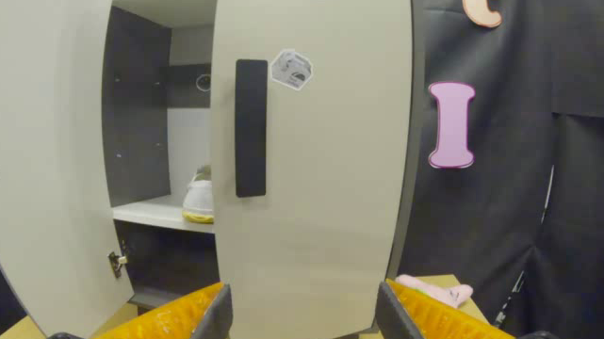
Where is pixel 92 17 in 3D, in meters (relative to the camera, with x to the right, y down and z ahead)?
(-0.341, -0.285, 0.341)

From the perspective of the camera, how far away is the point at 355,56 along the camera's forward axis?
0.341m

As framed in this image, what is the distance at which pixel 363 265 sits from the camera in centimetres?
40.0

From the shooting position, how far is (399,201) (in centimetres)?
40.6

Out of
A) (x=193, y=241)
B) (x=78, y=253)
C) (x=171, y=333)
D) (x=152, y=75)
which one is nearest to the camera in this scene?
(x=171, y=333)

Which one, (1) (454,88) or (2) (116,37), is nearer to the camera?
(2) (116,37)

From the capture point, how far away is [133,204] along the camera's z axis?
52.7cm

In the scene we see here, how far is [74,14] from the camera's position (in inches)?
11.70

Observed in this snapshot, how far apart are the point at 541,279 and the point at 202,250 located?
1273mm

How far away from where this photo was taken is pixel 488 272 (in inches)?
39.04

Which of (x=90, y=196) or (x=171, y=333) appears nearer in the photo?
(x=171, y=333)

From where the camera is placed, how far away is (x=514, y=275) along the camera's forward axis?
98.2 cm

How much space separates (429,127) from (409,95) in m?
0.595

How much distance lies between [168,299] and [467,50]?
1.169 meters

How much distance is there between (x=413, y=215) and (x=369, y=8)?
0.806 meters

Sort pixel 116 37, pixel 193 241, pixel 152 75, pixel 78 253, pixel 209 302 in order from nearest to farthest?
pixel 209 302 → pixel 78 253 → pixel 116 37 → pixel 152 75 → pixel 193 241

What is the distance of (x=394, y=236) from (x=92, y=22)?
621mm

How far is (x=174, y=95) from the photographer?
67.4 centimetres

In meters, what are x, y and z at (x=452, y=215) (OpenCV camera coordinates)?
(0.529, 0.180, 0.953)

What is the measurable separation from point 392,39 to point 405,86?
0.074 metres

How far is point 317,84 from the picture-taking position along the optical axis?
333mm

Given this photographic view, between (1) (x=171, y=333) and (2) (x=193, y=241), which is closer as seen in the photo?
(1) (x=171, y=333)

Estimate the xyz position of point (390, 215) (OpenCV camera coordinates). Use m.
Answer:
(0.122, 0.071, 0.398)
